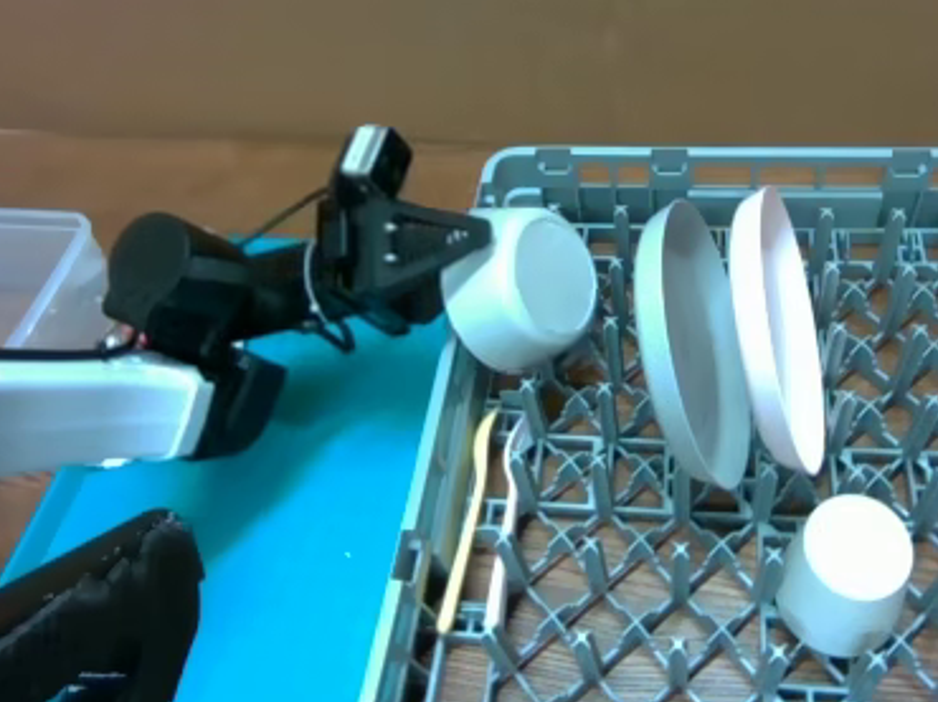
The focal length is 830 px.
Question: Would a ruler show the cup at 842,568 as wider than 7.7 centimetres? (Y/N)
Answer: N.

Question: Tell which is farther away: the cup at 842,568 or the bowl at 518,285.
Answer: bowl

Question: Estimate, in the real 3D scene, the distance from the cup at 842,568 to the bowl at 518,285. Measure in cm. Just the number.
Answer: 26.4

